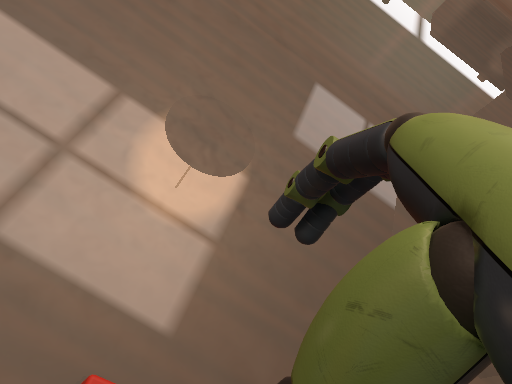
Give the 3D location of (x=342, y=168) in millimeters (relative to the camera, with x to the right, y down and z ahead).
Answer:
(33, -9, 164)

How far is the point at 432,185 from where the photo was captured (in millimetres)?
90

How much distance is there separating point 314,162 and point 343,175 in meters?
0.02

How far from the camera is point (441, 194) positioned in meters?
0.09

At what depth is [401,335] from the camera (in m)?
0.08

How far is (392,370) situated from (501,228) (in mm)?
32

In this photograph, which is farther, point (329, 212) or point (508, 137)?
point (329, 212)

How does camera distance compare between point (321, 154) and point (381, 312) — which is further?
point (321, 154)

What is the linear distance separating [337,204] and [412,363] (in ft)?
0.47

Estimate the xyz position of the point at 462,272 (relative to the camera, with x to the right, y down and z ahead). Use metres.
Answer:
(0.035, 0.014, 0.073)

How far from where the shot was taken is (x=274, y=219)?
221 millimetres

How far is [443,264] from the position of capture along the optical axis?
0.07 meters

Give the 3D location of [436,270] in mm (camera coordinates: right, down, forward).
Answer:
(32, 14, 76)

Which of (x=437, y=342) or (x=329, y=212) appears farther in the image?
(x=329, y=212)

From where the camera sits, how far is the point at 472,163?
83 mm

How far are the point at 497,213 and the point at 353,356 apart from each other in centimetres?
3.7

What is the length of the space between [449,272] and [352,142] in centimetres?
8.5

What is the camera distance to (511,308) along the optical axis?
0.199 ft

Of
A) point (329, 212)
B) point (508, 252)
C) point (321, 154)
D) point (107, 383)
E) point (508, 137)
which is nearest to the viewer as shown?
point (508, 252)

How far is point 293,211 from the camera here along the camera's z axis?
0.701ft

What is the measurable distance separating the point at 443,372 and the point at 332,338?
0.068ft

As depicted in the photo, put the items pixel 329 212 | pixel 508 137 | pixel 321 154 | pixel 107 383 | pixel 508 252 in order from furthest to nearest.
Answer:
pixel 107 383, pixel 329 212, pixel 321 154, pixel 508 137, pixel 508 252

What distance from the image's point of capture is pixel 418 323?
7.5cm
